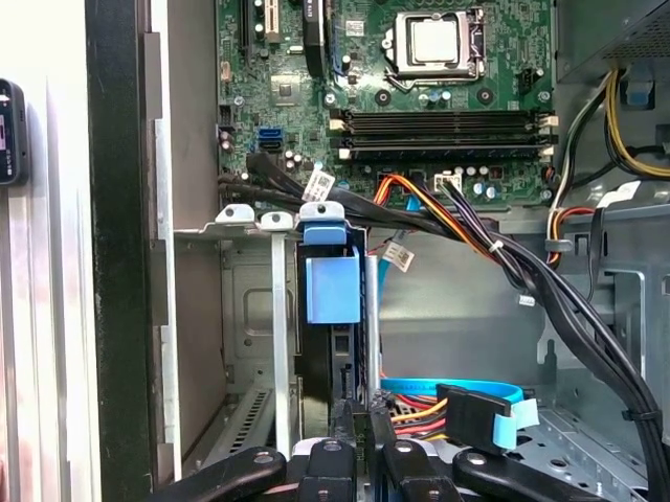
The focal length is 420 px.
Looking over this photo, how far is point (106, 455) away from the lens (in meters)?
0.147

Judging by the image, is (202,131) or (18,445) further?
(18,445)

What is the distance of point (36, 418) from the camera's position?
32.5cm

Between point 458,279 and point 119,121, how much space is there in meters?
0.256

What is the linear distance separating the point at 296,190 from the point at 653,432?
210 mm

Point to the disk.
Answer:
(333,288)

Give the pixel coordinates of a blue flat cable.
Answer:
(461, 387)

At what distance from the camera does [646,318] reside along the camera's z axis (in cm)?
21.6

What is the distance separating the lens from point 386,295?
323 millimetres

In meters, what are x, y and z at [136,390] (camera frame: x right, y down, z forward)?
(-0.071, 0.048, 0.147)

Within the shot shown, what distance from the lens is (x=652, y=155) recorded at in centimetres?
31.2

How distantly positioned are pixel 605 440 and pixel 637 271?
0.361 ft

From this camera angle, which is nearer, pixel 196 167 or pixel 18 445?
pixel 196 167

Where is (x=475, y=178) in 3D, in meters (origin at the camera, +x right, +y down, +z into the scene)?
(0.102, -0.056, 0.301)

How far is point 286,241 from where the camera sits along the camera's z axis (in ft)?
0.555

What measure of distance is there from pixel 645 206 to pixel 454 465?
0.600ft

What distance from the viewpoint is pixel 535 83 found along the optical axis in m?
0.302

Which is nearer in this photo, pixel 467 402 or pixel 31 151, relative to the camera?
pixel 467 402

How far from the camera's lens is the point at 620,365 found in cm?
20.1
